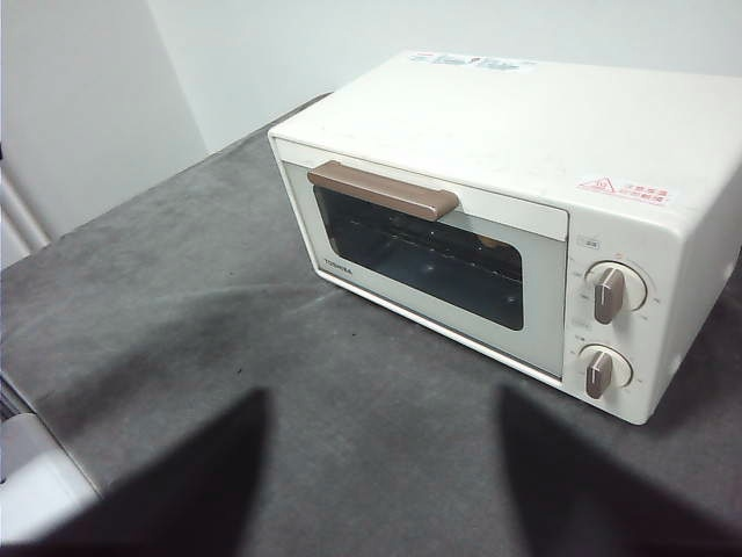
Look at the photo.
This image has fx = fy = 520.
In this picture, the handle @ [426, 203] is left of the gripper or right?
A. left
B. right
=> B
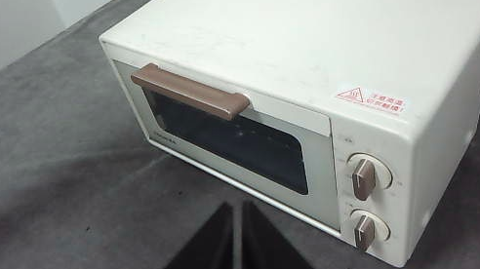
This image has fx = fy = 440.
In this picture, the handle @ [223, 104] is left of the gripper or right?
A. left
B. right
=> A
